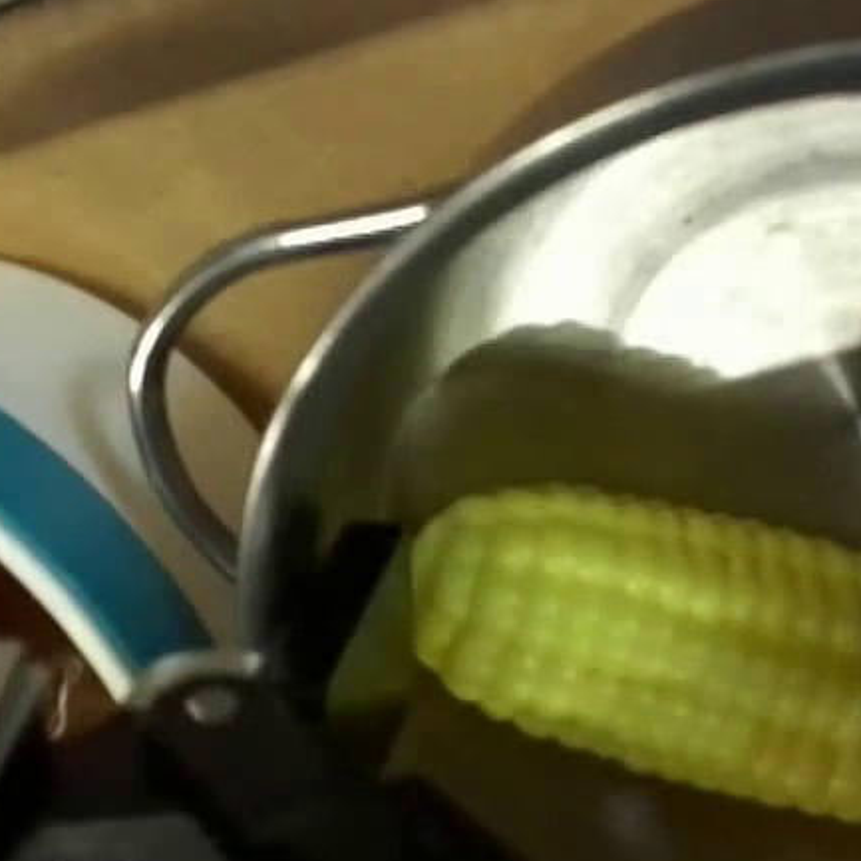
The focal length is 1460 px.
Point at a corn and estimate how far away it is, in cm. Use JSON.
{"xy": [708, 663], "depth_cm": 15.7}
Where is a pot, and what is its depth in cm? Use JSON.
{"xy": [784, 279], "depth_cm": 16.2}
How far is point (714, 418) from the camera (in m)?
0.170
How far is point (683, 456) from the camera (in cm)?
17.2
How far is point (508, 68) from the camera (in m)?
0.172
